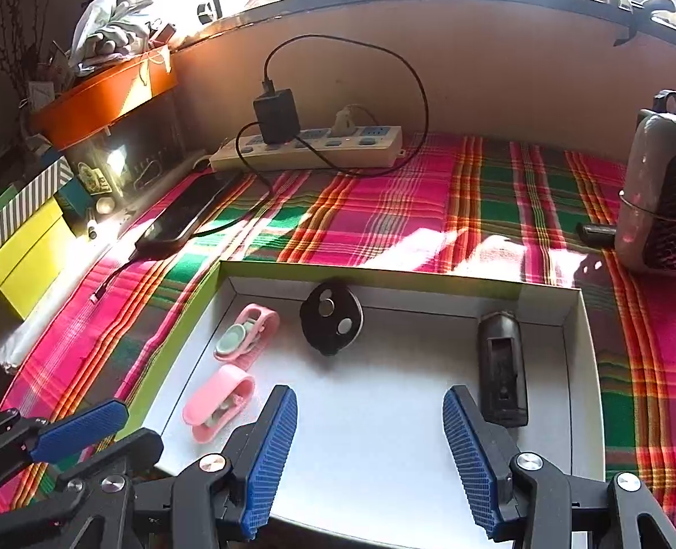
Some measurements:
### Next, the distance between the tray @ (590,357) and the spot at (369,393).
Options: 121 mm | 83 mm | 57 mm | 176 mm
121 mm

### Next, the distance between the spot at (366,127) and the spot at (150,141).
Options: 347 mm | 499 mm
347 mm

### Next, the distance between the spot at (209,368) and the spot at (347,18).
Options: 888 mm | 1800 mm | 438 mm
438 mm

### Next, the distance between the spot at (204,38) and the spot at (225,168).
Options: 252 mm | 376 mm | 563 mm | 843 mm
252 mm

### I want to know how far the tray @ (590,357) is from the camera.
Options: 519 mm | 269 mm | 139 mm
139 mm

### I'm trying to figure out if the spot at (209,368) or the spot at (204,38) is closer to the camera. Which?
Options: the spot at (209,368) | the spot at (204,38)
the spot at (209,368)

